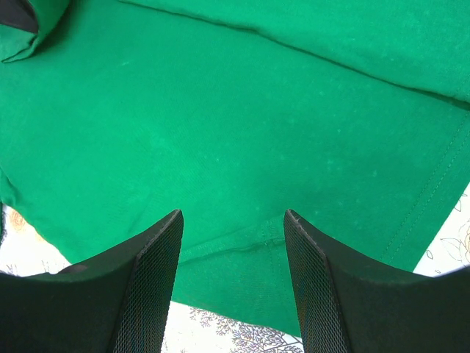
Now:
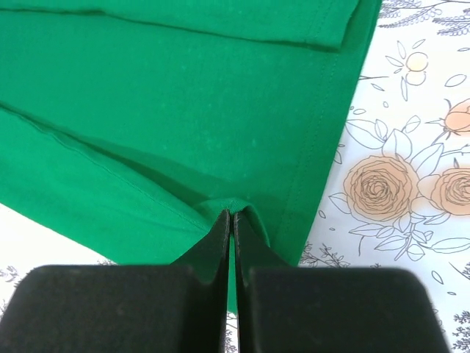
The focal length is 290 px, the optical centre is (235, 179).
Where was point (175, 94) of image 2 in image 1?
[306, 113]
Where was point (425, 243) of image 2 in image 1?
out of view
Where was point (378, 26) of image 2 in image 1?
out of view
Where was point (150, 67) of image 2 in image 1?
[288, 85]
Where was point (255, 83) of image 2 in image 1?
[389, 121]
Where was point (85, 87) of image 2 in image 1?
[218, 88]
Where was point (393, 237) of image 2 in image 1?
out of view
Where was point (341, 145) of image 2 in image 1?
[464, 194]
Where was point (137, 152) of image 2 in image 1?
[252, 156]
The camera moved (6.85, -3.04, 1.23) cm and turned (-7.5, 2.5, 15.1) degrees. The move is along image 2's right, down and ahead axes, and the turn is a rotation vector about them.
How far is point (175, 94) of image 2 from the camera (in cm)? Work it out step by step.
Same point in image 1: (306, 113)
Lens distortion: small
Without the rotation = (306, 113) rotated by (7.5, -2.5, -15.1) degrees = (270, 57)
Parallax in x = 270 − 175 = 95 px
Pixels from centre = 270 − 235 = 35 px
Depth = (focal length × move right − pixels from centre × move ahead) / parallax = (290 × 6.85 − 35 × 1.23) / 95 = (1986.5 − 43.05) / 95 = 1943.45 / 95 = 20.5 cm
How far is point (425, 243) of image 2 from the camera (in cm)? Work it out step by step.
Same point in image 1: out of view, so can't triangulate
Estimated depth ≈ 16.3 cm
